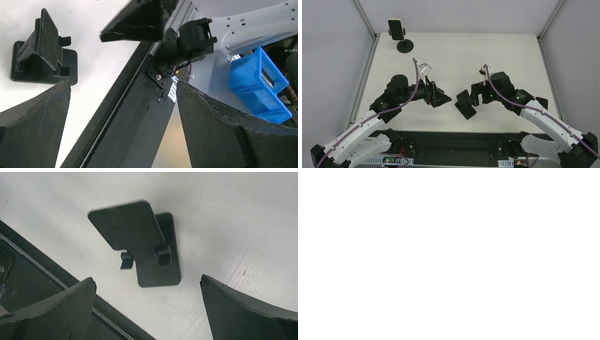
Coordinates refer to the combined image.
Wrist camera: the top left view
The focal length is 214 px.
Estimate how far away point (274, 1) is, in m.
0.67
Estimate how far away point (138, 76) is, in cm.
50.4
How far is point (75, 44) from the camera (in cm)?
43.3
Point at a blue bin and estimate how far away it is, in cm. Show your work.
Location: (257, 87)
Opposite edges: (238, 59), (286, 120)
Size in pixels = √((286 - 238)² + (120 - 59)²) = 78 px
True size ≈ 25.6 cm
Depth = focal length × true size / size in pixels = 214 × 25.6 / 78 = 70.2 cm
